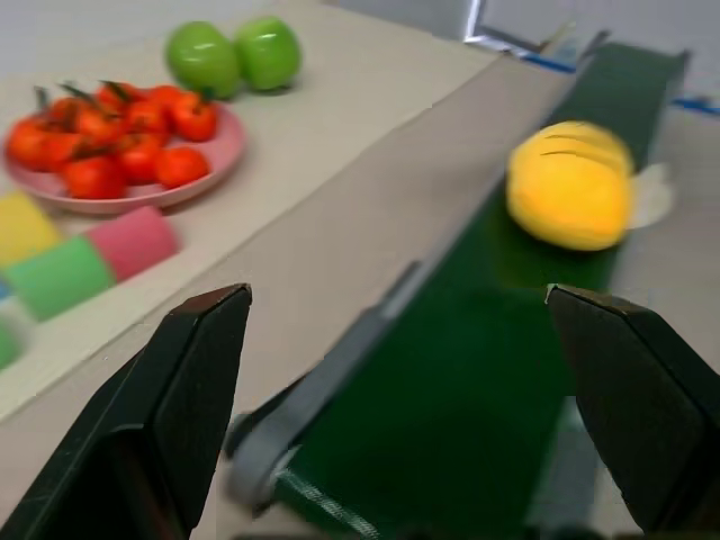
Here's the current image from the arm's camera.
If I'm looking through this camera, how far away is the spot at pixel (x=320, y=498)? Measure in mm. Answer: 145 millimeters
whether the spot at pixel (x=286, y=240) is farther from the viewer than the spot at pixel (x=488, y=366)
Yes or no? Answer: yes
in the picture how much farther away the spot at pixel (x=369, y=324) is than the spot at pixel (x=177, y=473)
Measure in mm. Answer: 136 millimeters
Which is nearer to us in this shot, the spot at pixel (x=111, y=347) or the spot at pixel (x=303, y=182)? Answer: the spot at pixel (x=111, y=347)
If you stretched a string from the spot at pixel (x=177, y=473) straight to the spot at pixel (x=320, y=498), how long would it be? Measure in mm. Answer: 94 millimeters
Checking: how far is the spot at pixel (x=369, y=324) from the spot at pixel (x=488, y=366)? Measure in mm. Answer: 55 millimeters
